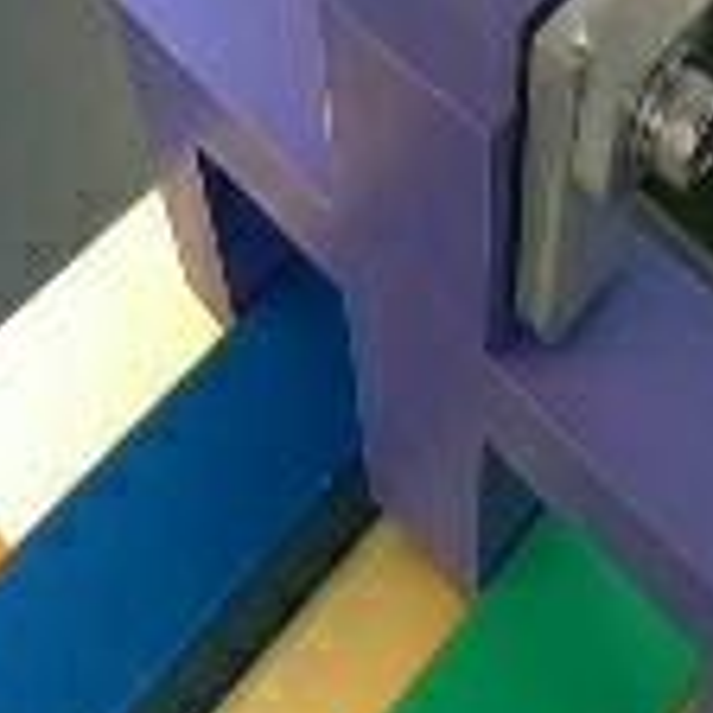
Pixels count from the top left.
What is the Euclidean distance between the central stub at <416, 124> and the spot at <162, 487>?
9.6 cm
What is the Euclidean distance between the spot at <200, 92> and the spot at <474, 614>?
9.0 cm
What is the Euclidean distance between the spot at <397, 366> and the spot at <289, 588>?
5.5 cm
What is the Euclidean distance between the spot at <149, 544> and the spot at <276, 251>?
6.1 cm
